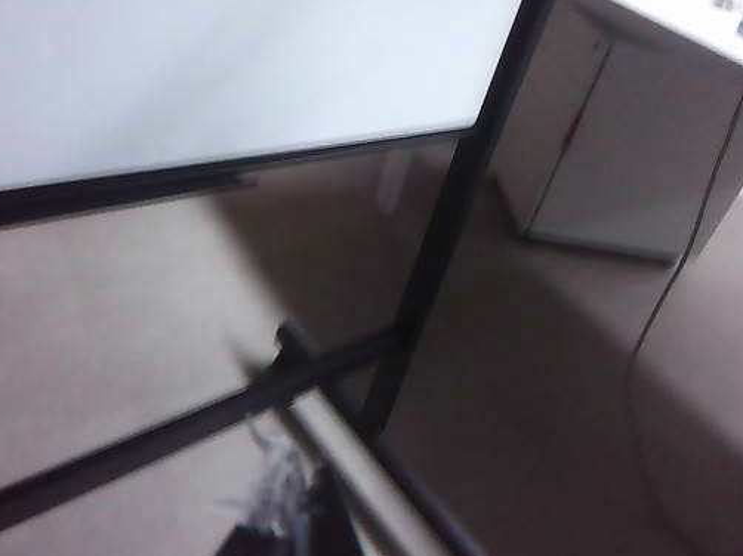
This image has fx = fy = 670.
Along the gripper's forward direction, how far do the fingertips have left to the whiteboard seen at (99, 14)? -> Approx. 0.373 m.
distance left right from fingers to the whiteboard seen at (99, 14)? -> Left by 0.166 m.
